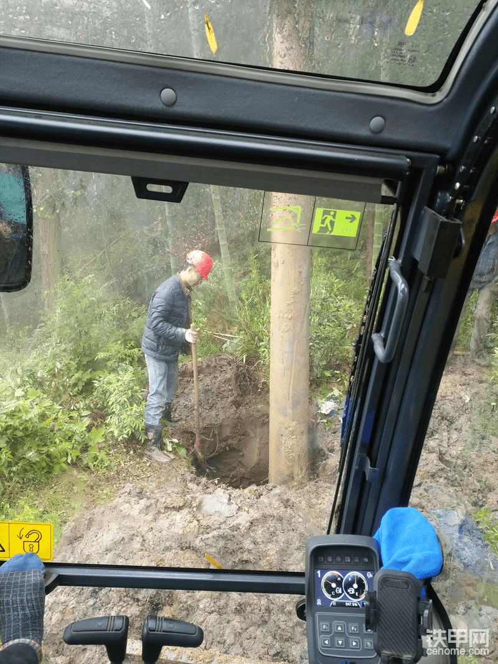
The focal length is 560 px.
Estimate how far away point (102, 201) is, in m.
4.08
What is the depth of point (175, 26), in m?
3.37
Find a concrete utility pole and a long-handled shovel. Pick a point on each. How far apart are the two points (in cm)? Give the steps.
Concrete utility pole: pixel (288, 364), depth: about 491.8 cm
Long-handled shovel: pixel (197, 406), depth: about 477.3 cm
Offset across the image: about 86.9 cm
Depth offset = 491.8 - 477.3 = 14.5 cm
Distance = sqrt(offset across the image^2 + depth offset^2) = sqrt(86.9^2 + 14.5^2) = 88.1 cm
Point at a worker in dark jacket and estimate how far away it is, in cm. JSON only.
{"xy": [169, 339], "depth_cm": 452.1}
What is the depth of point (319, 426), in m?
5.31
